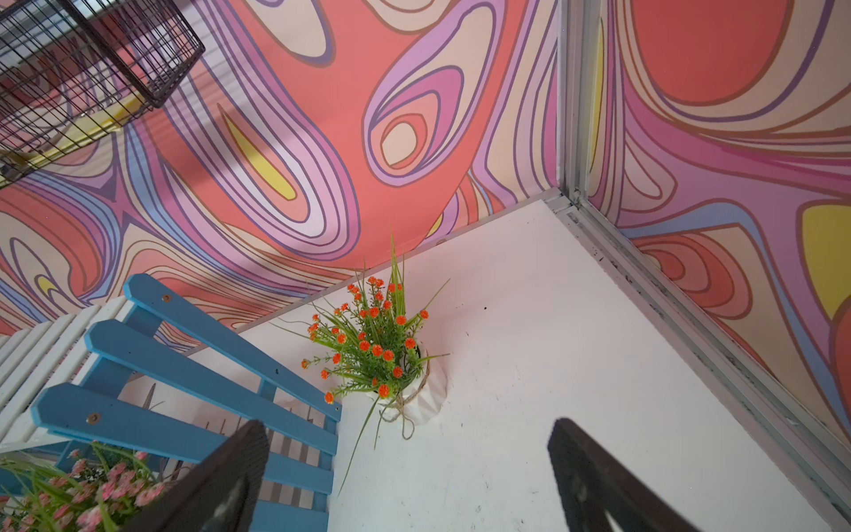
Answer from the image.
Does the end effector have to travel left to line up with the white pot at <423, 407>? no
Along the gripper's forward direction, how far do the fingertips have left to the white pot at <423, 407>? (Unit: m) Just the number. 0.180
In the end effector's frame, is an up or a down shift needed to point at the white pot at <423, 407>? down
